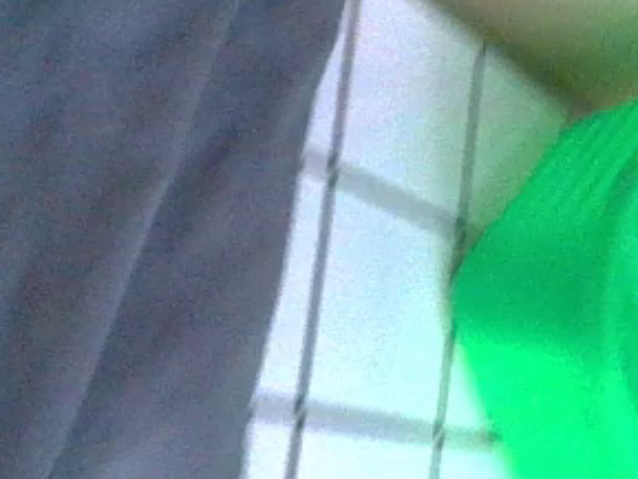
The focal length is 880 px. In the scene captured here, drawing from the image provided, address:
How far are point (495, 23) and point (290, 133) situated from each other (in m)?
0.181

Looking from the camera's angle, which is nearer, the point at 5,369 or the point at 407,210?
the point at 5,369

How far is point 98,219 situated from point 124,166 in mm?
21

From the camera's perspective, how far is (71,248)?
0.268 m

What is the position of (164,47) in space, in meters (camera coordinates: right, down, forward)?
(-0.053, -0.066, 0.299)

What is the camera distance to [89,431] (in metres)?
0.269

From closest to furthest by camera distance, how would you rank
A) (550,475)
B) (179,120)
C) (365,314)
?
(179,120), (365,314), (550,475)

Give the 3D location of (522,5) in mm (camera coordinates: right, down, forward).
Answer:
(104, -120, 455)

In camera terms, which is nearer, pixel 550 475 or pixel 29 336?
pixel 29 336

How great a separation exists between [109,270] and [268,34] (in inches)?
4.59

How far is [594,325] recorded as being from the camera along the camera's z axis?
0.342 m

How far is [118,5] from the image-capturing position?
285 mm

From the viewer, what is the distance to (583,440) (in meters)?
0.375

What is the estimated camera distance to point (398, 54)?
401 millimetres

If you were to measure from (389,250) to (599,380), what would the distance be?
10.4 centimetres

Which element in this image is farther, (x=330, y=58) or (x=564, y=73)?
(x=564, y=73)

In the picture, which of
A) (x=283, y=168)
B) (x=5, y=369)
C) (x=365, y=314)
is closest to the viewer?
(x=5, y=369)

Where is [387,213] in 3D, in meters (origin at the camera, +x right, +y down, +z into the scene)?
(0.030, -0.012, 0.391)

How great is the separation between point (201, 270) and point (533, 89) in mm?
266

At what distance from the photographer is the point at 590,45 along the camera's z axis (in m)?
0.490

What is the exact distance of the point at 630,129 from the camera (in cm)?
44.7

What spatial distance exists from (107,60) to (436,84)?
190 mm

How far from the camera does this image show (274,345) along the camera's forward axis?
334 millimetres
